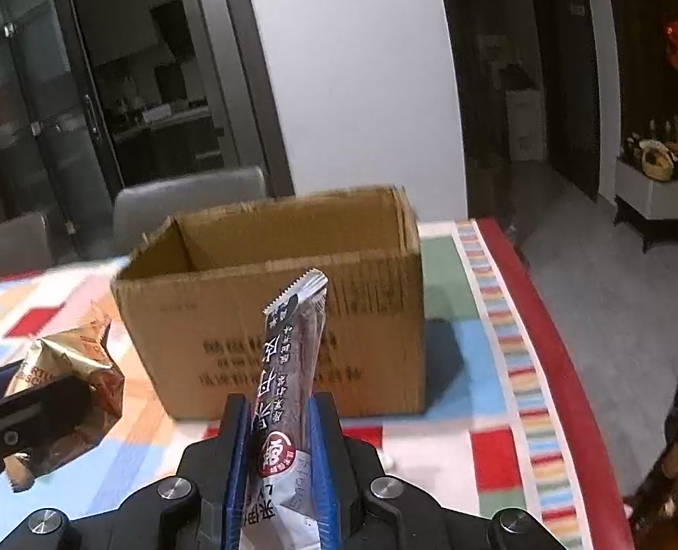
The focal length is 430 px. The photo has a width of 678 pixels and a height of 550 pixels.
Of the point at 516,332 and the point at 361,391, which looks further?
the point at 516,332

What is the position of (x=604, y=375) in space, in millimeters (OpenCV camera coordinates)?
(912, 325, 1237)

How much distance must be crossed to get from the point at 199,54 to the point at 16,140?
959mm

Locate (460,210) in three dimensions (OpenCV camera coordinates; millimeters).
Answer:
(430, -225, 1471)

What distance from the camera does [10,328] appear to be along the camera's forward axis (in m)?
0.576

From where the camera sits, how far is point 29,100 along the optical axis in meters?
1.412

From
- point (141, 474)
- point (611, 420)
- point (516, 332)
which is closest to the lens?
point (141, 474)

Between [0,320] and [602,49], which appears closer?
[0,320]

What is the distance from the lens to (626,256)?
183.7 cm

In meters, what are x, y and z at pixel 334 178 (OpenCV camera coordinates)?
(-0.010, -0.328, 1.448)

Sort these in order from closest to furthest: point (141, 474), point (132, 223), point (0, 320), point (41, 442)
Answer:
point (41, 442) < point (141, 474) < point (0, 320) < point (132, 223)

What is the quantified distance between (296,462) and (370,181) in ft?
4.565

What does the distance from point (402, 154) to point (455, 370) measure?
3.673 feet

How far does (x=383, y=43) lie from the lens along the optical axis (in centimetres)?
120.6

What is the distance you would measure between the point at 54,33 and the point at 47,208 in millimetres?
835

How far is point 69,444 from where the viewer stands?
0.404ft

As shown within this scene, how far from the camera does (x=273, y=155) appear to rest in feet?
4.669

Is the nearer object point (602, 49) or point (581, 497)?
point (581, 497)

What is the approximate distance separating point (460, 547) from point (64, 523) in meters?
0.073

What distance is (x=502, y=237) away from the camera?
1.967 ft

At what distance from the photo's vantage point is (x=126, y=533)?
57mm

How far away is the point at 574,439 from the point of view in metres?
0.288

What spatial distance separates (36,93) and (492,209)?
2.078 meters
